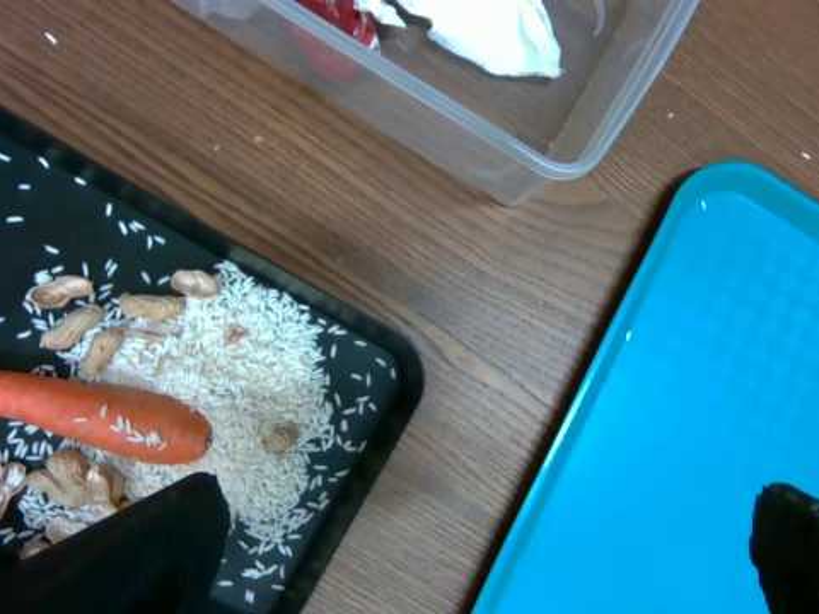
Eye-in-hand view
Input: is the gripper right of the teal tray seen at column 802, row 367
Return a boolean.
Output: false
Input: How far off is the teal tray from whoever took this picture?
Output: Around 351 mm.
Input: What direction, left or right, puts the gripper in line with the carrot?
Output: Looks like left.
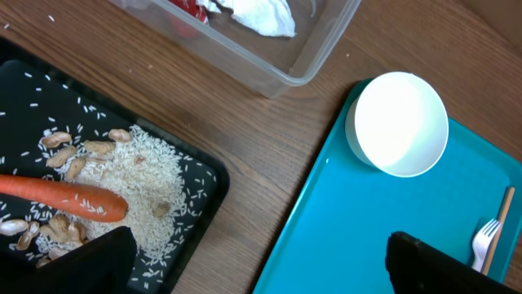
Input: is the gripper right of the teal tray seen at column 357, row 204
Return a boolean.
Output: false
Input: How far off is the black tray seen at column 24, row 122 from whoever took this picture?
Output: Around 266 mm.
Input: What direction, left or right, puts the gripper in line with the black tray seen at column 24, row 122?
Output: Looks like left.
